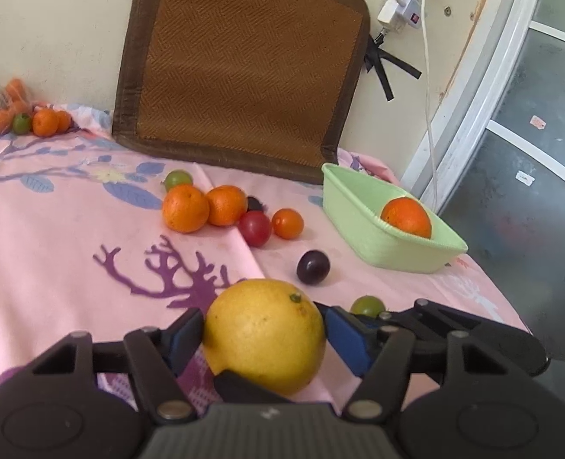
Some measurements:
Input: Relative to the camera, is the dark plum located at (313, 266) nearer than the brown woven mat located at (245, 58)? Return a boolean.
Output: True
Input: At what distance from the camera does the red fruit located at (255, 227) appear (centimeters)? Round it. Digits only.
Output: 27
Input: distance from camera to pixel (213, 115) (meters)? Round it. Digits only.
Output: 0.45
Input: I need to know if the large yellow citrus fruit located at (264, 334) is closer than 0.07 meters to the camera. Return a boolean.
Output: False
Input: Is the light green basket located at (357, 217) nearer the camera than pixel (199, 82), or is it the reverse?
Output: light green basket located at (357, 217)
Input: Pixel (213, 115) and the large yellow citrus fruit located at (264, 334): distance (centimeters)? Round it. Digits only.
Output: 41
